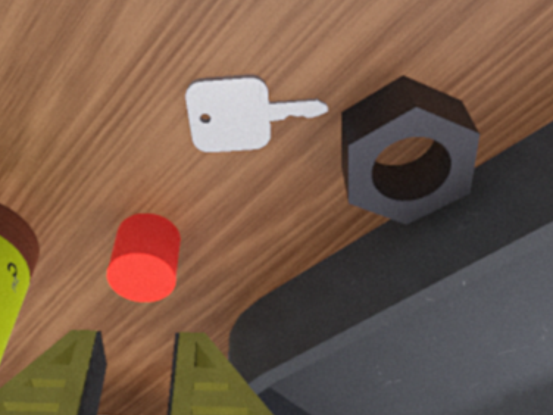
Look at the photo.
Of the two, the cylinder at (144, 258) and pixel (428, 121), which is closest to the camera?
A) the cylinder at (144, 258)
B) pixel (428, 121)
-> B
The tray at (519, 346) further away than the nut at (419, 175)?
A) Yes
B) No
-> A
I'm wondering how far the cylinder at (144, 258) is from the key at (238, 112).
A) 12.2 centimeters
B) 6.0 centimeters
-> B
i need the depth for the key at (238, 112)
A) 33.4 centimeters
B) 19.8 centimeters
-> B
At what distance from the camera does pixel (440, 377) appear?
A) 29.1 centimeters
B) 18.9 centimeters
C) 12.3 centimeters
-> A
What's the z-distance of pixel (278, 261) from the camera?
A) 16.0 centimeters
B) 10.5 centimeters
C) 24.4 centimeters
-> C
